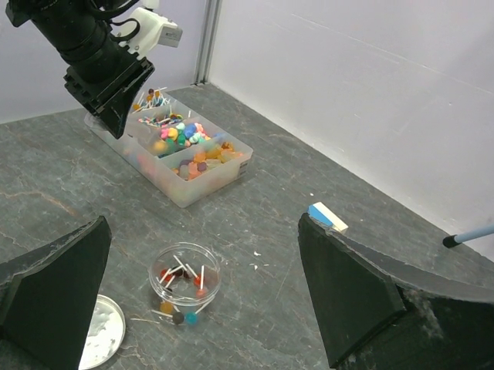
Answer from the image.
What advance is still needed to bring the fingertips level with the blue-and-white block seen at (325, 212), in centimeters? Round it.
The blue-and-white block seen at (325, 212) is 23 cm ahead.

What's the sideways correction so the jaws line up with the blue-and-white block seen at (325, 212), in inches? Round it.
8 in right.

